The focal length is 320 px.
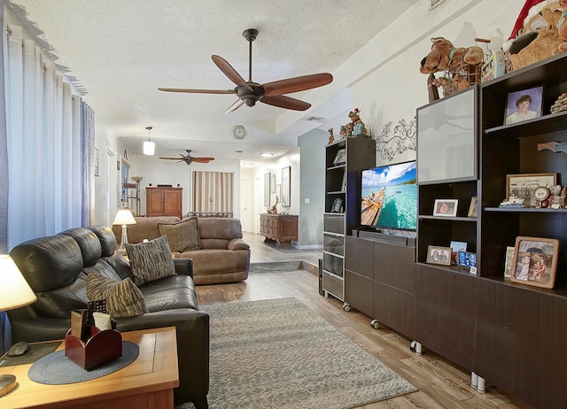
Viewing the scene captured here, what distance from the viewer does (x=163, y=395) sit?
1191 millimetres

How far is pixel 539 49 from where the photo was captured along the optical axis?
169 cm

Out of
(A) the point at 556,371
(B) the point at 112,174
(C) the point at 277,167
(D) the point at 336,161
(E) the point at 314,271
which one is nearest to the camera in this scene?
(A) the point at 556,371

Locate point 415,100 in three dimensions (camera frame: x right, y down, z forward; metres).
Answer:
(1.25, -0.98, 3.01)

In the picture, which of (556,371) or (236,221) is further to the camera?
(236,221)

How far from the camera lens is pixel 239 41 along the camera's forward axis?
3.25 metres

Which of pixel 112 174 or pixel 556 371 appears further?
pixel 112 174

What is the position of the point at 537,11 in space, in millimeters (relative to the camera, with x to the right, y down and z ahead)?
(1421, -1084, 1785)

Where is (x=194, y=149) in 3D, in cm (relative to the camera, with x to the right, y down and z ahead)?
(-226, -141, 810)

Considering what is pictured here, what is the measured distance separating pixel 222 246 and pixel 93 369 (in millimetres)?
3983

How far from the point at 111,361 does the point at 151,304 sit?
0.97 m

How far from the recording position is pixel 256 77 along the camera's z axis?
421 cm

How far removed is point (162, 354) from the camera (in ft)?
4.52

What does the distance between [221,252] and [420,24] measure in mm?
3778

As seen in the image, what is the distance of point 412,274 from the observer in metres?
2.54

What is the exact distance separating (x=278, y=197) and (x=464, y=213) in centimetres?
680

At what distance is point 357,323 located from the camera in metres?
3.18

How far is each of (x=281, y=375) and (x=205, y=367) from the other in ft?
2.19

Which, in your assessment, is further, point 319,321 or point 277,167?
point 277,167

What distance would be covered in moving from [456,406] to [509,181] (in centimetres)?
137

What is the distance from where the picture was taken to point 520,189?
1.91 m

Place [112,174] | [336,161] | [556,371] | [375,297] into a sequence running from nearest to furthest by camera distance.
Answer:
1. [556,371]
2. [375,297]
3. [336,161]
4. [112,174]

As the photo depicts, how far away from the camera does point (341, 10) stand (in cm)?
277
